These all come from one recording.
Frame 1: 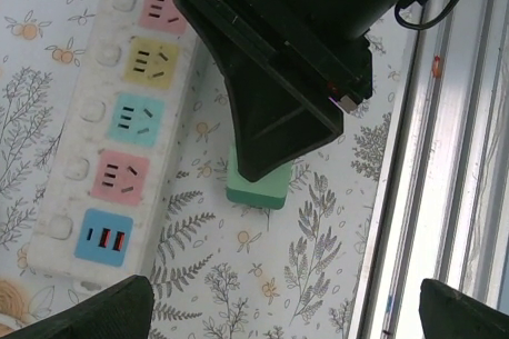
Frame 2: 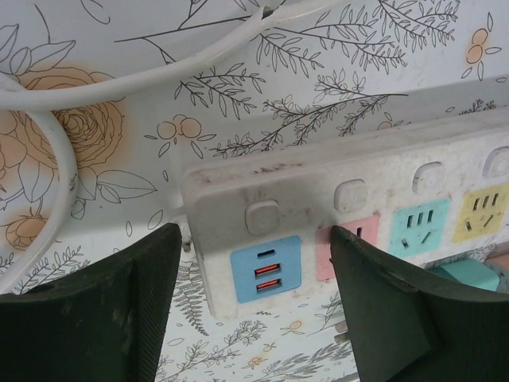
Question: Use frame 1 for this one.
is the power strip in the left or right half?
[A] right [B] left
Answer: [B] left

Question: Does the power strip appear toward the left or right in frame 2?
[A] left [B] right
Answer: [B] right

